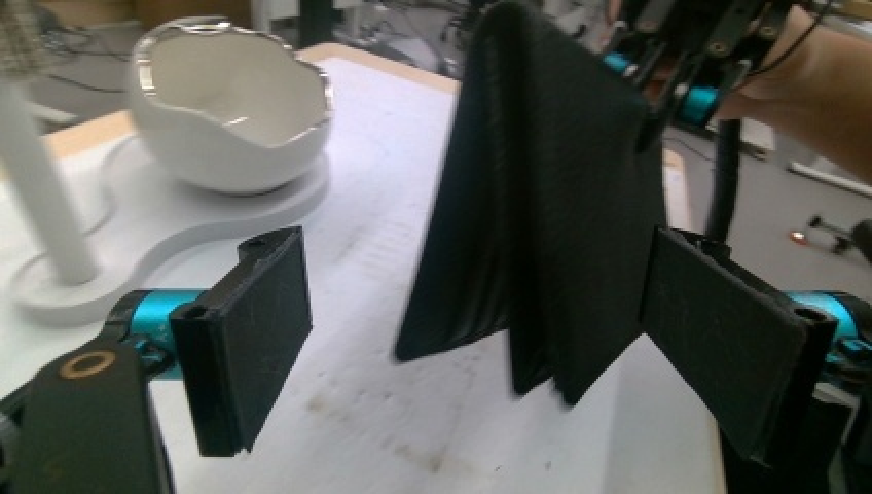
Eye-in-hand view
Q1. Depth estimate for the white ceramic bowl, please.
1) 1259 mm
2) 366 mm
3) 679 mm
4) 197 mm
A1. 2) 366 mm

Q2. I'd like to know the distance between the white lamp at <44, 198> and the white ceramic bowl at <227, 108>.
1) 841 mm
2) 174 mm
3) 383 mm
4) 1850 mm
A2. 2) 174 mm

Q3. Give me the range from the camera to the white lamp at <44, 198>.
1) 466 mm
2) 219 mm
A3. 2) 219 mm

